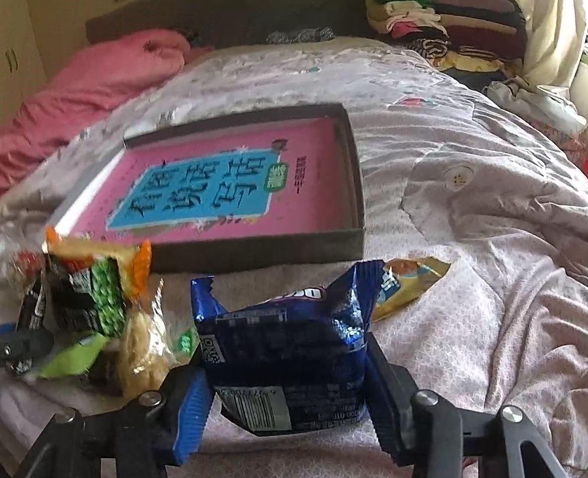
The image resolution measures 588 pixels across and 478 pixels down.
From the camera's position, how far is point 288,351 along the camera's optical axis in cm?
8.5

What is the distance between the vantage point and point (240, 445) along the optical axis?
0.12m

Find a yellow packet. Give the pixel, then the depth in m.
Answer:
(412, 281), 0.153 m

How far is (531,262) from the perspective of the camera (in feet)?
0.59

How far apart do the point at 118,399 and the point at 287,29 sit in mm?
2064

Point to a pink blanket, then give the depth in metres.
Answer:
(61,113), 0.578 metres

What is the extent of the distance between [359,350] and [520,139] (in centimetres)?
38.2

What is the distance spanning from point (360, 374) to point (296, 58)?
3.026 ft

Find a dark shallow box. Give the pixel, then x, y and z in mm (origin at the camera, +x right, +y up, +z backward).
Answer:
(264, 251), at (-18, -7, -180)

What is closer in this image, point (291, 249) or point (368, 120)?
point (291, 249)

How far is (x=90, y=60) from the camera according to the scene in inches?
23.46

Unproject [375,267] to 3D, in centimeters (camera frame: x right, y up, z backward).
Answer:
(2.7, -0.9, -9.9)

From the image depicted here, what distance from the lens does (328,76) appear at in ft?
2.06

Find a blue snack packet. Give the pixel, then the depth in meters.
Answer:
[289,335], 0.084 meters

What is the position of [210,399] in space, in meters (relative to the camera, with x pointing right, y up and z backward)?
(-0.029, -0.055, -0.092)

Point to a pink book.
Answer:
(214, 182)

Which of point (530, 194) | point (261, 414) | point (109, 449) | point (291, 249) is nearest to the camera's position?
point (109, 449)

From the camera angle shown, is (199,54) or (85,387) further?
(199,54)

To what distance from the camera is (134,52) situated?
2.256 ft

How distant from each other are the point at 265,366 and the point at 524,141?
15.97 inches

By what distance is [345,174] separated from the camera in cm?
25.2

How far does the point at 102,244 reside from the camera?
174mm
